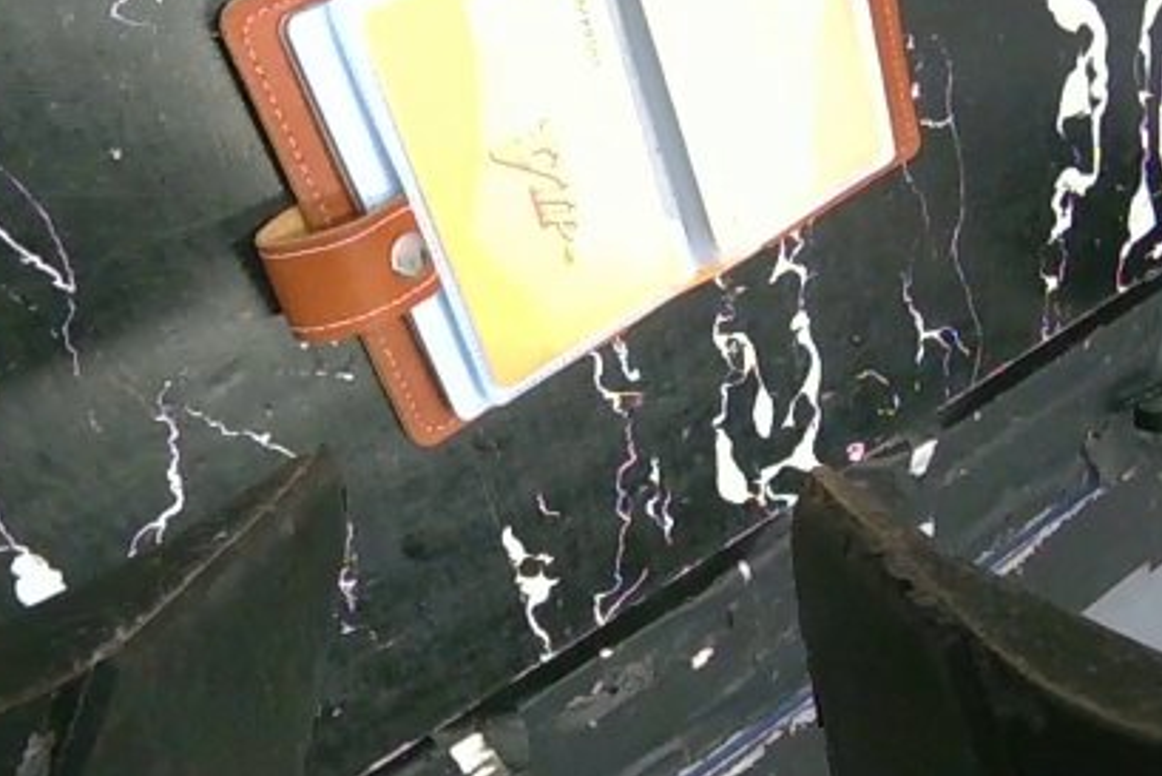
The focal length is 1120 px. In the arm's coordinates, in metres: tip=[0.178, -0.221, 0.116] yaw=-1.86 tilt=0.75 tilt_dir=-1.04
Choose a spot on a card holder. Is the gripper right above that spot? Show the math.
Card holder: at (359, 260)
Spot straight below the gripper: (343, 312)
Error right in the image ≈ 0.004 m
Error up in the image ≈ 0.010 m
Image right, in the arm's axes = (cos(yaw), sin(yaw)) = (cos(-1.86), sin(-1.86)) = (-0.285, -0.958)
Image up, in the arm's axes = (-sin(yaw), cos(yaw)) = (0.958, -0.285)
Move = error right × image right + error up × image up = 0.004 × (-0.285, -0.958) + 0.010 × (0.958, -0.285) = (0.008, -0.007) m
Goal = tip + move = (0.178, -0.221) + (0.008, -0.007) = (0.186, -0.228) m
Length of the move = √(0.008² + (-0.007)²) = 0.011 m
Lined up (within 0.02 m)? 0.011 < 0.02, so yes
